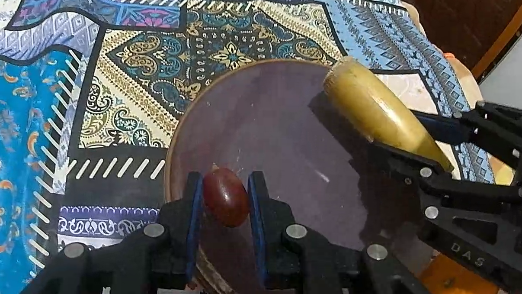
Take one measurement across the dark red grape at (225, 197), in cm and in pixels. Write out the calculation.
Real span ≈ 2.7 cm
Endpoints: (222, 167), (229, 227)
Apparent span = sqrt((229 - 222)^2 + (227 - 167)^2) = 60 px
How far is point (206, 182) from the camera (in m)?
0.116
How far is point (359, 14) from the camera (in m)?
0.296
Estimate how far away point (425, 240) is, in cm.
8.5
